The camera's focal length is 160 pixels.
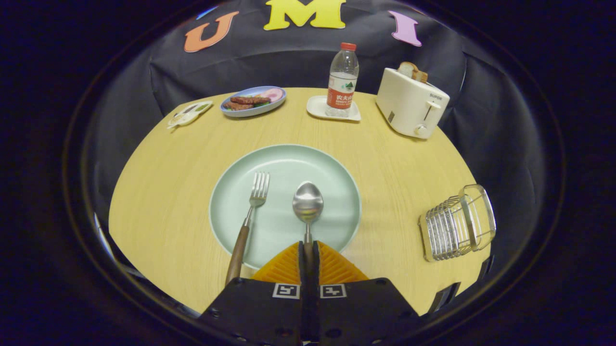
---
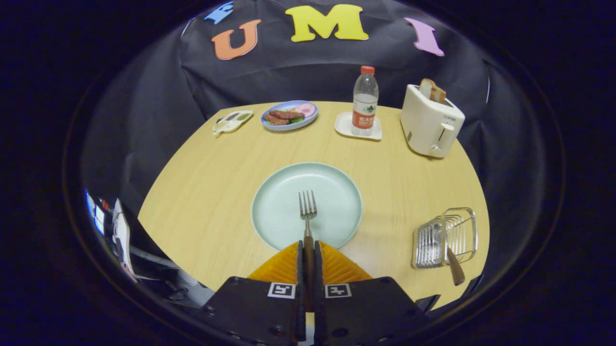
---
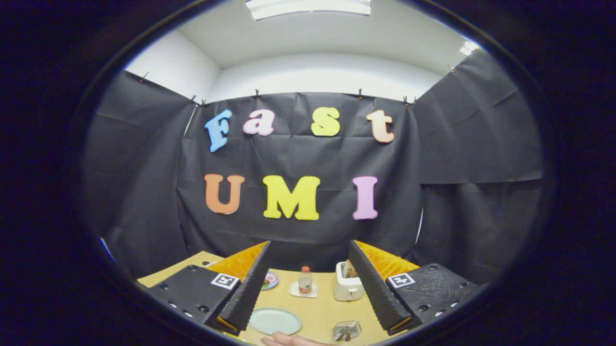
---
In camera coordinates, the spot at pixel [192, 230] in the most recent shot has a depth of 84.2 cm.
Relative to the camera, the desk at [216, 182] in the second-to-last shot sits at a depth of 37.3 cm.
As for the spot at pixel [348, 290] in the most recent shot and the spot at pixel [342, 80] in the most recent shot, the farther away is the spot at pixel [342, 80] in the most recent shot.
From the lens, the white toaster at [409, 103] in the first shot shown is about 25.4 cm away.
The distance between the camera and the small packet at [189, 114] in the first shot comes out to 37.4 cm.
